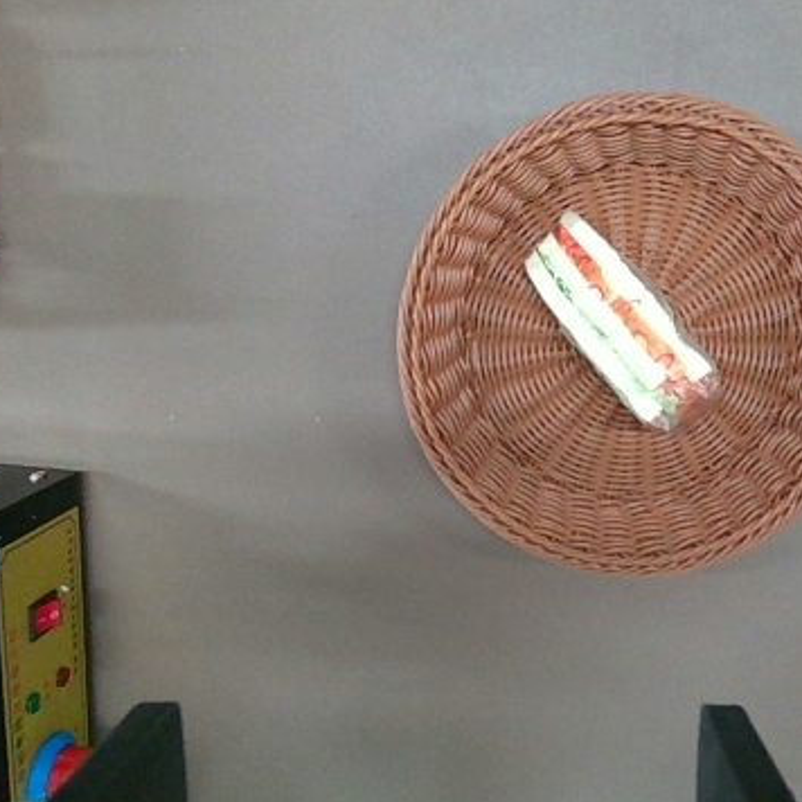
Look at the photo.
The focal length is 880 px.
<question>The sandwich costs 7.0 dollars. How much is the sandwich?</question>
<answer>7.0 dollars</answer>
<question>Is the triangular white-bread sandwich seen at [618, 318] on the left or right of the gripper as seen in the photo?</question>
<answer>right</answer>
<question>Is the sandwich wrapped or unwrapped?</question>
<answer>It appears to be wrapped in clear plastic.</answer>
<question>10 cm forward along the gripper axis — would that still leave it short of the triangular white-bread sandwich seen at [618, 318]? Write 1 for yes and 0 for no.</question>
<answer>1</answer>
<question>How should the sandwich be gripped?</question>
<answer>Grip it gently across its narrow width so the soft bread and filling aren't crushed.</answer>
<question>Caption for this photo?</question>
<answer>Sandwich in a round woven basket</answer>
